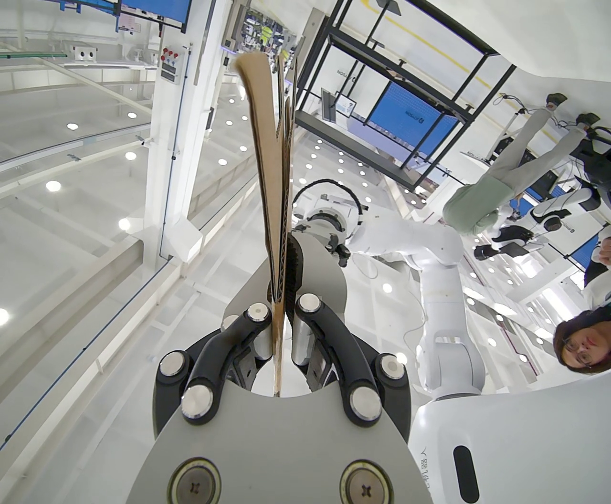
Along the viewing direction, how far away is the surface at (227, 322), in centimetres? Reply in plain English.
The z-distance from the camera to the surface at (227, 322) is 8.8 cm.
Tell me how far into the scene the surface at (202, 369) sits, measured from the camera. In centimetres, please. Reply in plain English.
Along the camera's viewing axis, the surface at (202, 369) is 6.8 cm out.
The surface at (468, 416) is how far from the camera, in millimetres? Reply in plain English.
Looking through the camera, the surface at (468, 416) is about 324 mm away.
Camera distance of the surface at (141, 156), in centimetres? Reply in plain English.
From the viewpoint of this photo, the surface at (141, 156) is 448.0 cm away.
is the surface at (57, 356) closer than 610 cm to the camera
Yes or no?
Yes.
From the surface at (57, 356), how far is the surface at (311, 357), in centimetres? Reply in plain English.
Straight-line distance, the surface at (57, 356) to the surface at (311, 357): 363.3 cm.
